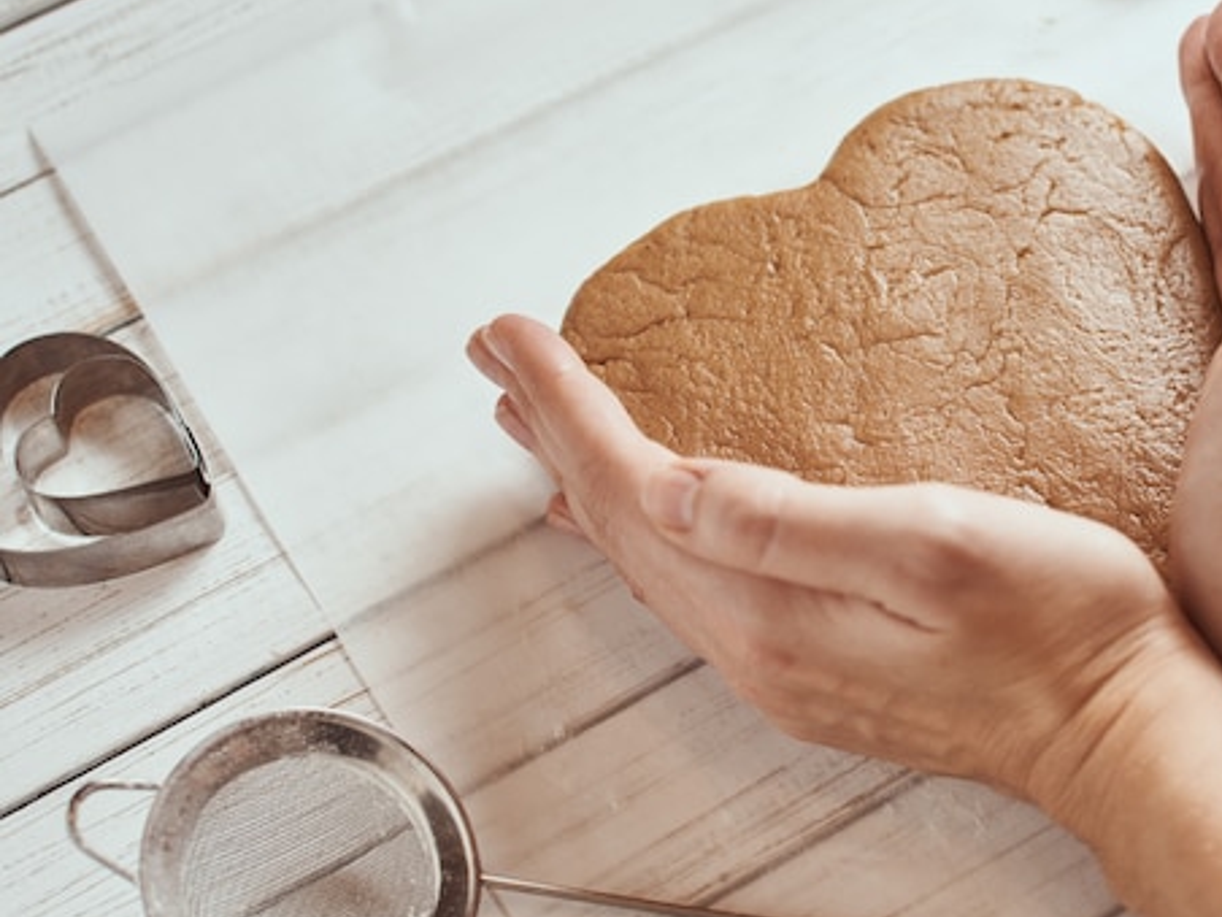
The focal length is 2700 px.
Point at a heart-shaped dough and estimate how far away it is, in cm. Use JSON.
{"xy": [931, 309], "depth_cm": 68.0}
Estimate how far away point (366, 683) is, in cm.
68.7
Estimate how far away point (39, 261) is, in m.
0.731
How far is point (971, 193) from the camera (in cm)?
69.5
